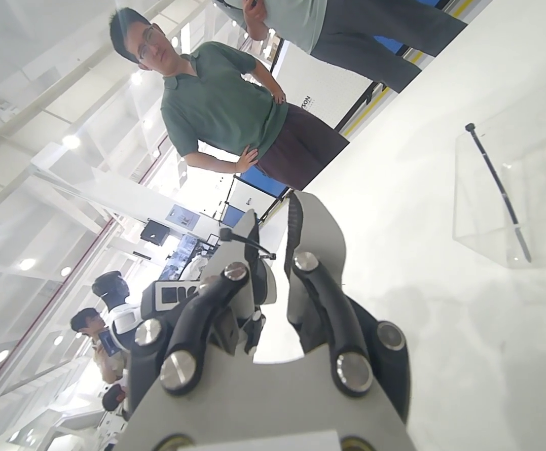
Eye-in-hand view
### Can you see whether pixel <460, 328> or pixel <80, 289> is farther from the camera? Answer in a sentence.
Of pixel <460, 328> and pixel <80, 289>, the camera is farther from pixel <80, 289>.

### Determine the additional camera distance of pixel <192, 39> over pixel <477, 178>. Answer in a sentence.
The additional distance from the camera to pixel <192, 39>, beyond pixel <477, 178>, is 3.65 meters.

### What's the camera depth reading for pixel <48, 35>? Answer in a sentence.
The picture puts pixel <48, 35> at a depth of 2.41 meters.

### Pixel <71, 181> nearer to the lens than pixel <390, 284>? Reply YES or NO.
NO.

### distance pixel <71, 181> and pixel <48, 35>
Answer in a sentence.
As the crow flies, pixel <71, 181> to pixel <48, 35> is 1.68 meters.

